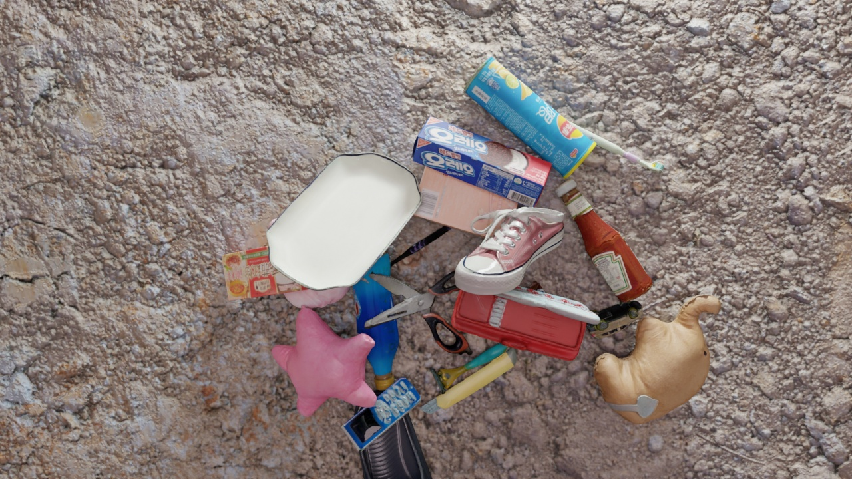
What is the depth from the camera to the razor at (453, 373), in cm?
96.2
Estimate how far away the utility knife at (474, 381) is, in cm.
96.9
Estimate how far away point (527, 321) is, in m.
0.850
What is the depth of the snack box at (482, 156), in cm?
93.5
